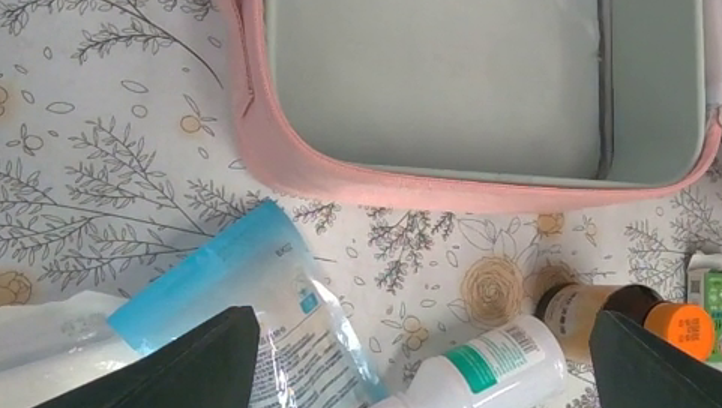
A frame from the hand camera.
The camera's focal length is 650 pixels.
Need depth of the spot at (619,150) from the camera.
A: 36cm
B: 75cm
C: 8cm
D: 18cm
A
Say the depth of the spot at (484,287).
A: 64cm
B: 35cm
B
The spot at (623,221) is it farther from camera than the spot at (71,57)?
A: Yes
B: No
A
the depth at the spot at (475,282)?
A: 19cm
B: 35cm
B
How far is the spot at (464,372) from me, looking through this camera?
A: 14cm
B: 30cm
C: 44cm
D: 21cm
B
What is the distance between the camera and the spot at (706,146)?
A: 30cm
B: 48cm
A
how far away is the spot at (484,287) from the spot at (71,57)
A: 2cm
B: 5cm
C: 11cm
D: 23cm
D
